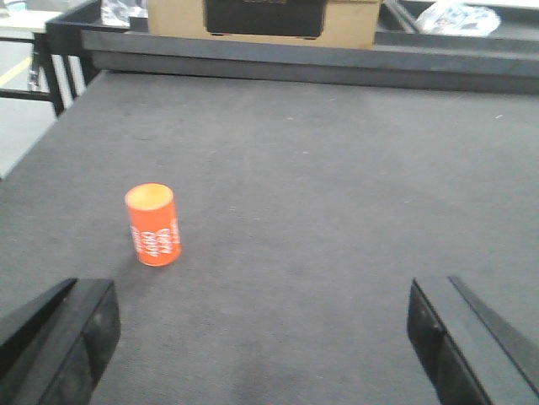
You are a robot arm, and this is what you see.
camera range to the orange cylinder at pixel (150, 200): 43 cm
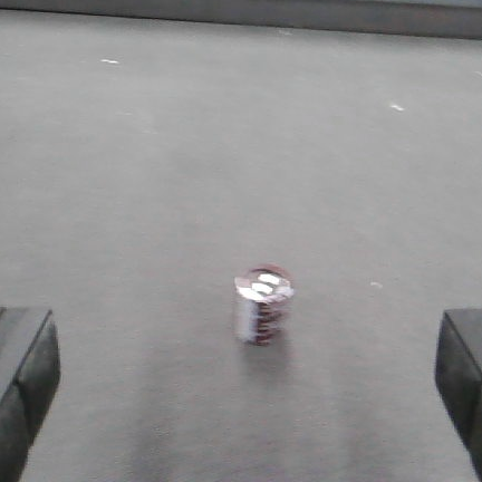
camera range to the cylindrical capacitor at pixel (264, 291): 34 cm
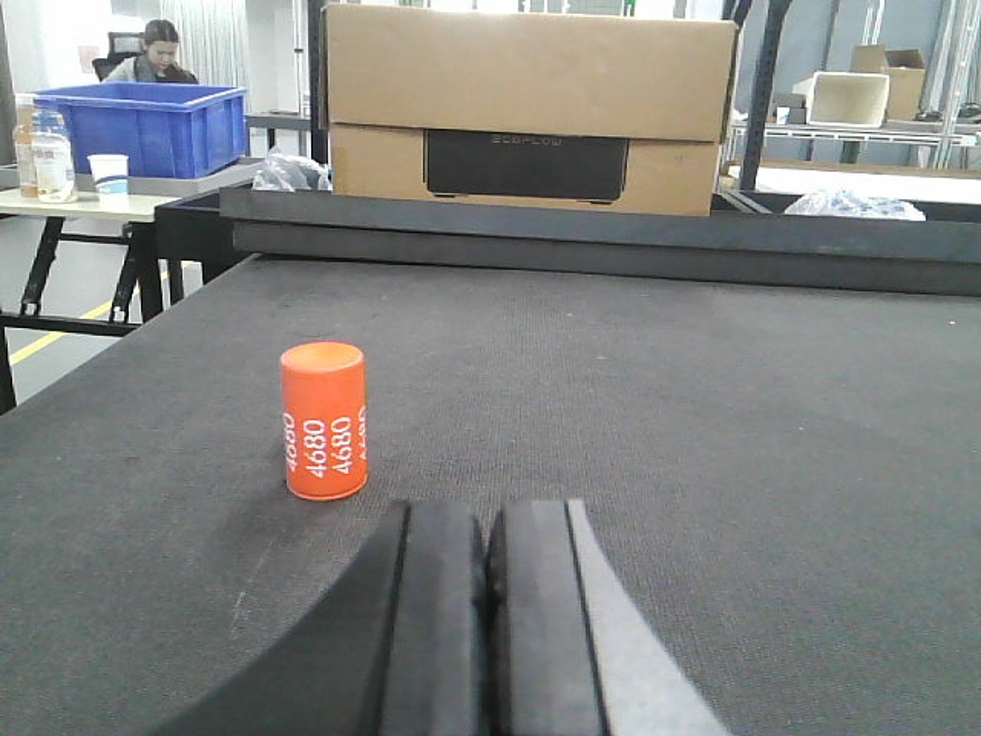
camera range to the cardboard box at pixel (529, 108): 90 cm
